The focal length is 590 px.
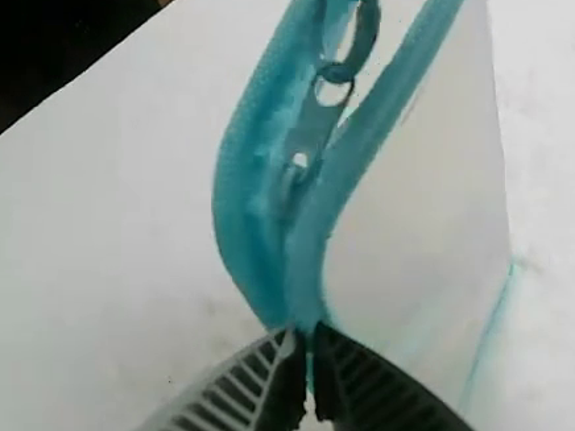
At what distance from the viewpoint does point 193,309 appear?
357mm

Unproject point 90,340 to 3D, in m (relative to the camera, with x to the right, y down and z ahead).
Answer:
(-0.121, 0.077, 0.380)

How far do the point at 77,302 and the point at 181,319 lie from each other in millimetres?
83

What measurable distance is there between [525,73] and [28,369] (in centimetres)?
35.6

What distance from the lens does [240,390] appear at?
0.108m

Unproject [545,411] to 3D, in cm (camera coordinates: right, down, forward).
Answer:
(11.6, 8.9, 26.1)

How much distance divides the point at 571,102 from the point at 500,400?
0.168 m

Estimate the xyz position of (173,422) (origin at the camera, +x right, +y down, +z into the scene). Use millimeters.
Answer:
(-19, 34, 100)

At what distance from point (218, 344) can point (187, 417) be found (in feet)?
0.790

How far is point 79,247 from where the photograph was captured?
1.369 ft

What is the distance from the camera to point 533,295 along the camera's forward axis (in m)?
0.288

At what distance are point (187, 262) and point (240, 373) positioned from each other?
0.265 m

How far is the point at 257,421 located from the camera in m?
0.101

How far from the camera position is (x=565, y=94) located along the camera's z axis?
326 millimetres

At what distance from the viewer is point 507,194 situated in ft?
1.020

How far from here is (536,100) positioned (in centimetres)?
33.1

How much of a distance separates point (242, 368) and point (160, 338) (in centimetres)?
25.7

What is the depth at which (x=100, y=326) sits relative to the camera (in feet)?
1.253

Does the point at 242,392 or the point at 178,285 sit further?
the point at 178,285
